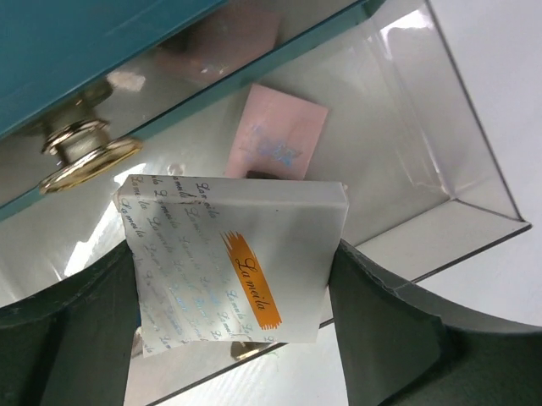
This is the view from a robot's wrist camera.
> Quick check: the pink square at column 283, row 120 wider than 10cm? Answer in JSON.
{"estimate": false}
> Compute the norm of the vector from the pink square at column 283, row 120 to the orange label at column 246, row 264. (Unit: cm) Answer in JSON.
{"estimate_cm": 13}
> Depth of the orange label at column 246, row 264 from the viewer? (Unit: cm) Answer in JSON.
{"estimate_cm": 13}
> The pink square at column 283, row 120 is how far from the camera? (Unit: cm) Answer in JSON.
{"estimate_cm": 23}
